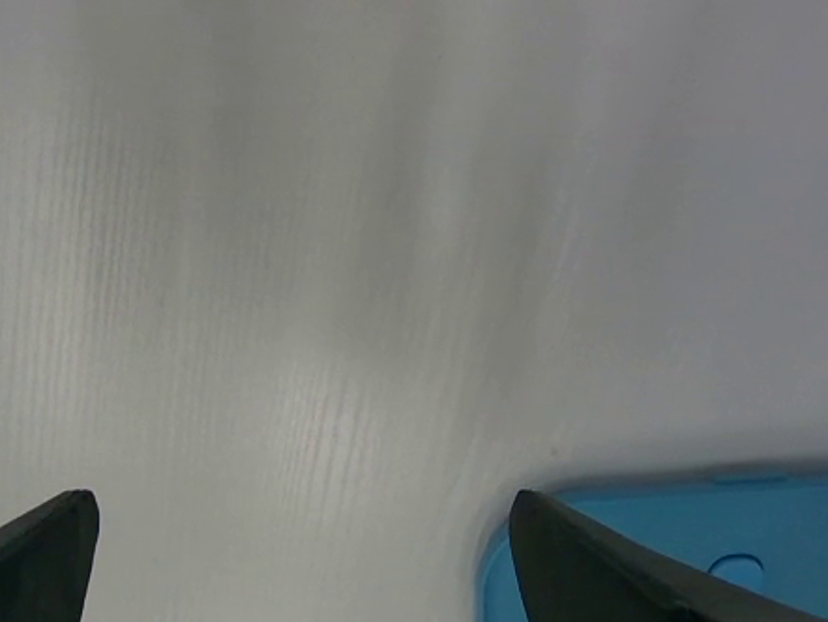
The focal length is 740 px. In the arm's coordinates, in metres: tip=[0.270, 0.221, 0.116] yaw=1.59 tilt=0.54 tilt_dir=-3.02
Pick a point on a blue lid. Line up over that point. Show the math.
Blue lid: pixel (812, 544)
Spot straight below the gripper: (322, 368)
Error right in the picture ≈ 0.175 m
Error up in the picture ≈ -0.063 m
Picture right, in the arm's axes = (cos(yaw), sin(yaw)) = (cos(1.59), sin(1.59)) = (-0.019, 1.000)
Picture up, in the arm's axes = (-sin(yaw), cos(yaw)) = (-1.000, -0.019)
Move = error right × picture right + error up × picture up = 0.175 × (-0.019, 1.000) + (-0.063) × (-1.000, -0.019) = (0.060, 0.176) m
New position = tip + move = (0.270, 0.221) + (0.060, 0.176) = (0.330, 0.397) m
Distance to move = √(0.060² + 0.176²) = 0.186 m
Lined up before the move (within 0.02 m)? 0.186 ≥ 0.02, so no
